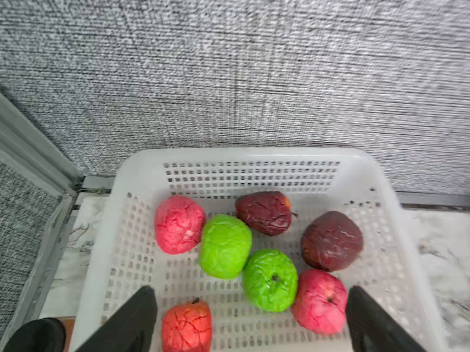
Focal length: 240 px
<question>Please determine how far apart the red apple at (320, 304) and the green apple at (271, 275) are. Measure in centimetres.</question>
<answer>6 centimetres.</answer>
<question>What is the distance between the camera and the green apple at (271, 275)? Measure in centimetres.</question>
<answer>28 centimetres.</answer>
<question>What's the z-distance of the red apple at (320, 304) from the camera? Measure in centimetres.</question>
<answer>26 centimetres.</answer>
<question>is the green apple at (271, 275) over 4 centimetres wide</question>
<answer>Yes.</answer>
